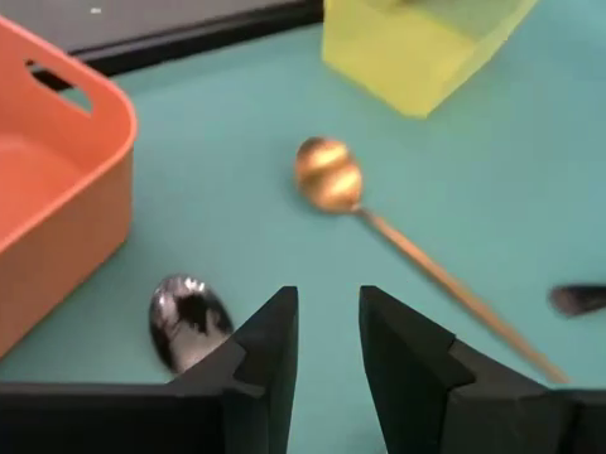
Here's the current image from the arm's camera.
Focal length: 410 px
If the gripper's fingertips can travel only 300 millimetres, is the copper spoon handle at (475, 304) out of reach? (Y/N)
N
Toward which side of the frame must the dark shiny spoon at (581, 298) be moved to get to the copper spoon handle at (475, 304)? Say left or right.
left
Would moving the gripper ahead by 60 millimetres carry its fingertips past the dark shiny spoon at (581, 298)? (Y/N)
N
